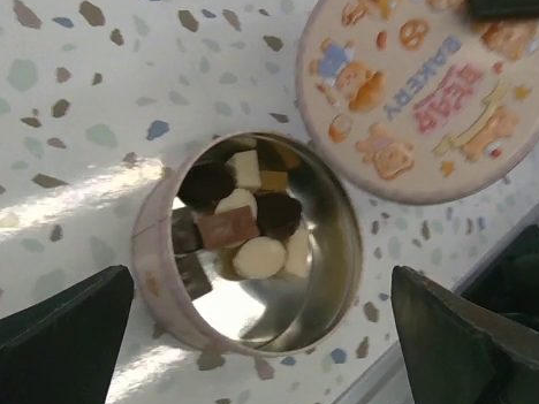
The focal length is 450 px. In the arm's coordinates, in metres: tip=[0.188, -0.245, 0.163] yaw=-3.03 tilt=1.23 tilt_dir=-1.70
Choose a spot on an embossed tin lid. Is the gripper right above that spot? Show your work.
Embossed tin lid: at (423, 100)
Spot straight below the gripper: (122, 305)
Error right in the image ≈ 0.086 m
Error up in the image ≈ 0.091 m
Image right, in the arm's axes = (cos(yaw), sin(yaw)) = (cos(-3.03), sin(-3.03)) = (-0.994, -0.111)
Image up, in the arm's axes = (-sin(yaw), cos(yaw)) = (0.111, -0.994)
Move = error right × image right + error up × image up = 0.086 × (-0.994, -0.111) + 0.091 × (0.111, -0.994) = (-0.075, -0.100) m
Goal = tip + move = (0.188, -0.245) + (-0.075, -0.100) = (0.113, -0.345) m
Distance to move = √((-0.075)² + (-0.100)²) = 0.125 m
Lined up (within 0.02 m)? 0.125 ≥ 0.02, so no
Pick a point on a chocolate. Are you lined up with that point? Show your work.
Chocolate: at (280, 212)
Spot straight below the gripper: (122, 305)
Error right in the image ≈ 0.089 m
Error up in the image ≈ 0.065 m
Image right, in the arm's axes = (cos(yaw), sin(yaw)) = (cos(-3.03), sin(-3.03)) = (-0.994, -0.111)
Image up, in the arm's axes = (-sin(yaw), cos(yaw)) = (0.111, -0.994)
Move = error right × image right + error up × image up = 0.089 × (-0.994, -0.111) + 0.065 × (0.111, -0.994) = (-0.081, -0.074) m
Goal = tip + move = (0.188, -0.245) + (-0.081, -0.074) = (0.107, -0.319) m
Distance to move = √((-0.081)² + (-0.074)²) = 0.110 m
Lined up (within 0.02 m)? 0.110 ≥ 0.02, so no
